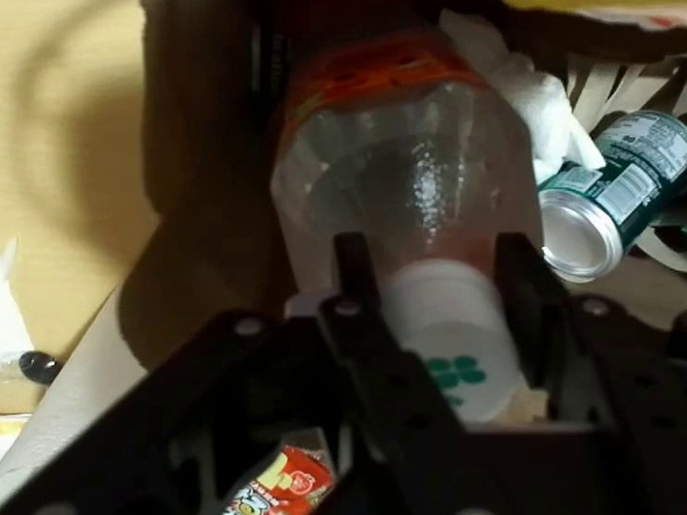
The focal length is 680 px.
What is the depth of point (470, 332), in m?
0.145
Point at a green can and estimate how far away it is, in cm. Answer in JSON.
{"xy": [602, 203], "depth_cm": 34.9}
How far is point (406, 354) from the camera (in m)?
0.105
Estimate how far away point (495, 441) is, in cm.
9.4
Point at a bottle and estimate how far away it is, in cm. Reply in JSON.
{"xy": [402, 168], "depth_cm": 18.1}
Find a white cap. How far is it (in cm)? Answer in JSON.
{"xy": [443, 304], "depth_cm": 14.8}
